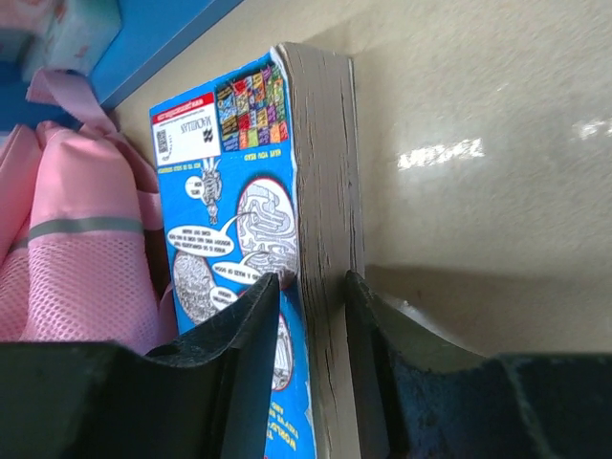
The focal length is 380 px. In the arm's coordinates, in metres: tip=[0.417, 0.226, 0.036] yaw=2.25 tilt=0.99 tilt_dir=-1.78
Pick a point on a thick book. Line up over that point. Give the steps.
Thick book: at (255, 145)
Spot straight below the gripper: (310, 280)
Gap right in the image ≈ -0.018 m
Gap up in the image ≈ 0.052 m
Image right, in the arm's axes = (cos(yaw), sin(yaw)) = (cos(2.25), sin(2.25)) = (-0.628, 0.778)
Image up, in the arm's axes = (-sin(yaw), cos(yaw)) = (-0.778, -0.628)
Move = gap right × image right + gap up × image up = -0.018 × (-0.628, 0.778) + 0.052 × (-0.778, -0.628) = (-0.029, -0.047) m
Target = tip + move = (0.417, 0.226) + (-0.029, -0.047) = (0.388, 0.179) m
Length of the move = √((-0.029)² + (-0.047)²) = 0.055 m
Lined up already (within 0.02 m)? 0.055 ≥ 0.02, so no
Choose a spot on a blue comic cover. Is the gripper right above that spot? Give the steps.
Blue comic cover: at (222, 136)
Spot straight below the gripper: (310, 280)
Gap right in the image ≈ -0.041 m
Gap up in the image ≈ 0.057 m
Image right, in the arm's axes = (cos(yaw), sin(yaw)) = (cos(2.25), sin(2.25)) = (-0.628, 0.778)
Image up, in the arm's axes = (-sin(yaw), cos(yaw)) = (-0.778, -0.628)
Move = gap right × image right + gap up × image up = -0.041 × (-0.628, 0.778) + 0.057 × (-0.778, -0.628) = (-0.019, -0.068) m
Target = tip + move = (0.417, 0.226) + (-0.019, -0.068) = (0.398, 0.158) m
Length of the move = √((-0.019)² + (-0.068)²) = 0.071 m
Lined up (within 0.02 m)? 0.071 ≥ 0.02, so no
